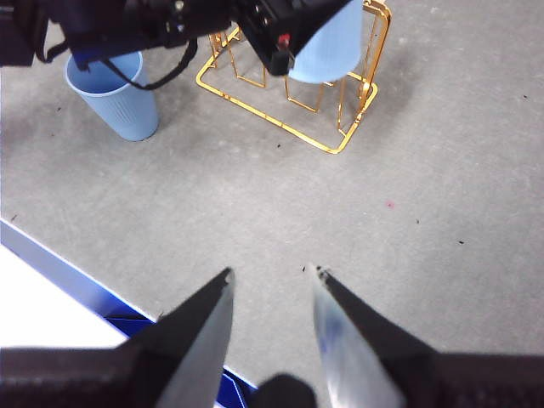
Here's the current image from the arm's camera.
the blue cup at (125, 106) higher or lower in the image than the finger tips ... higher
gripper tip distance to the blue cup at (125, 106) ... 370 millimeters
